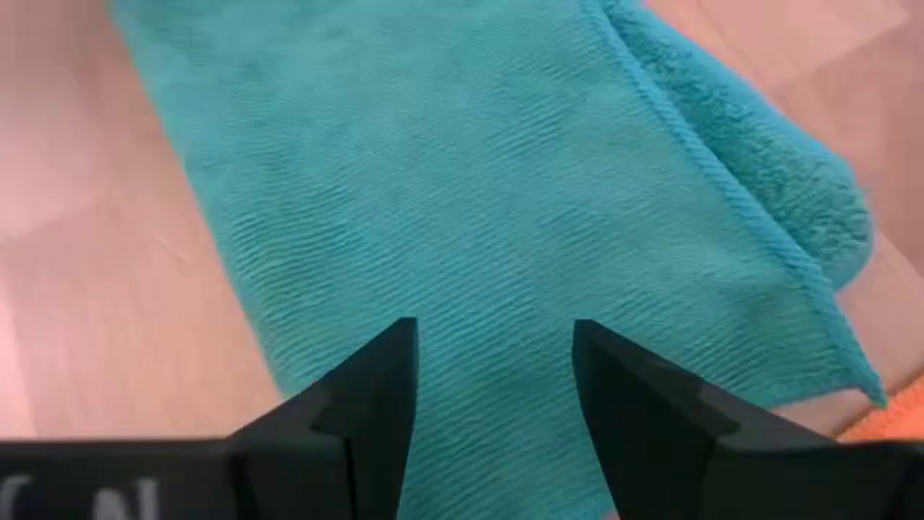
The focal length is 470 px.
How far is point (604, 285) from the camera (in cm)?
11.8
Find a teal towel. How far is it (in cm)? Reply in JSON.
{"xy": [493, 166], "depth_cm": 13.3}
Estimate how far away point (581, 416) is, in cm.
11.1
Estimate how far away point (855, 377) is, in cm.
10.4
